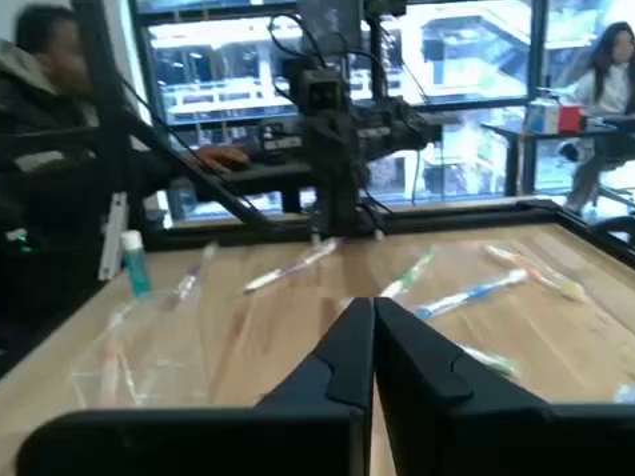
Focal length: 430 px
the point at (x=626, y=368) z-depth: 36.2cm
the point at (x=571, y=262) depth estimate: 57.6cm
the point at (x=87, y=392) depth: 40.3cm
estimated 3D distance, the point at (x=399, y=419) to the point at (x=203, y=96): 375.6cm
distance between the point at (x=575, y=335) and the point at (x=626, y=368): 5.8cm
the point at (x=203, y=96) distance from viewpoint: 352.1cm
camera-to-point at (x=399, y=419) distance: 7.8cm
the point at (x=263, y=102) ↔ the point at (x=87, y=392) distance: 330.9cm
